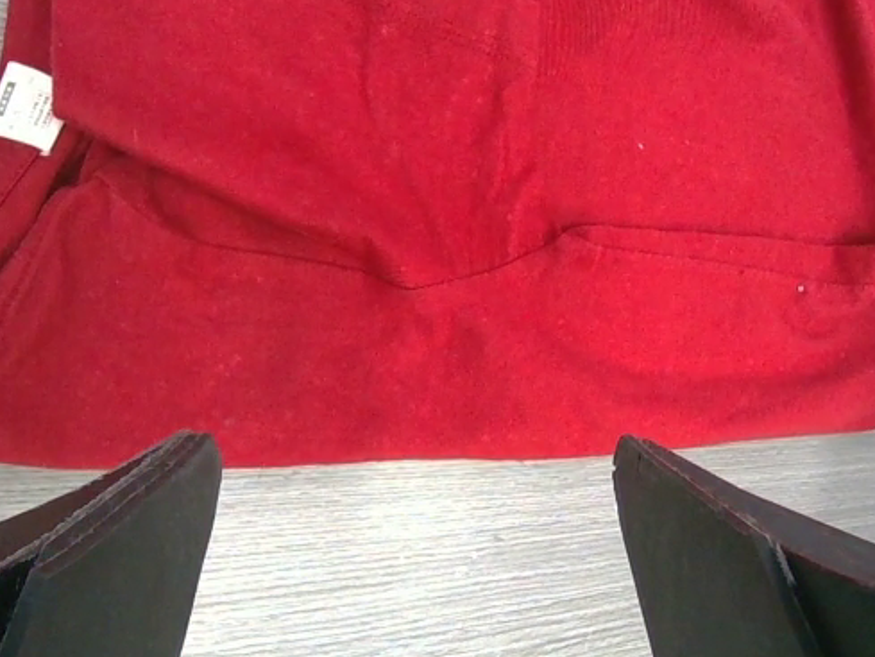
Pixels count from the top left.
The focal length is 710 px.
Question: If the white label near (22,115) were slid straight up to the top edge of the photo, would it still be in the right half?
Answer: No.

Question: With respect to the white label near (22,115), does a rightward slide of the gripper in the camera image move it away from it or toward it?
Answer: Away from it.

